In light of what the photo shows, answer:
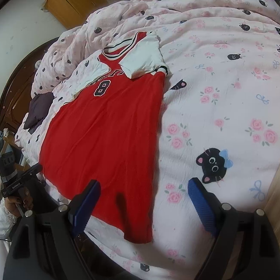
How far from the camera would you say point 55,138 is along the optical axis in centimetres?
27.3

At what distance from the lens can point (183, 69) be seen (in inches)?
7.31

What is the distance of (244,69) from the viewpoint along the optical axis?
0.410 ft

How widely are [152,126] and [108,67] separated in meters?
0.31

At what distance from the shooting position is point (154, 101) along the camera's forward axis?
0.16 m

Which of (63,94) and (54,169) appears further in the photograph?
(63,94)

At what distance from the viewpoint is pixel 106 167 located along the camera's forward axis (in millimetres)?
154

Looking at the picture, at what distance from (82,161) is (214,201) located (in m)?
0.18

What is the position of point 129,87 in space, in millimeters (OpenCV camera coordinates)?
(-19, -96, 228)

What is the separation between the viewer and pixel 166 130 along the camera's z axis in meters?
0.14

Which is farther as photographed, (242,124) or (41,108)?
(41,108)

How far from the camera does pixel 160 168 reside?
125mm

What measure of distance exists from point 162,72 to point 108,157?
14.3 cm

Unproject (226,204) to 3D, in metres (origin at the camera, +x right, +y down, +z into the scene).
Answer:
(0.056, 0.042, 0.065)

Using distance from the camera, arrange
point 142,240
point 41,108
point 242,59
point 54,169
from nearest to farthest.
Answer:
point 142,240, point 242,59, point 54,169, point 41,108

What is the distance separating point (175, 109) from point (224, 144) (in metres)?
0.07

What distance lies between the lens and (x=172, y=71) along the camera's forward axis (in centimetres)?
19.7
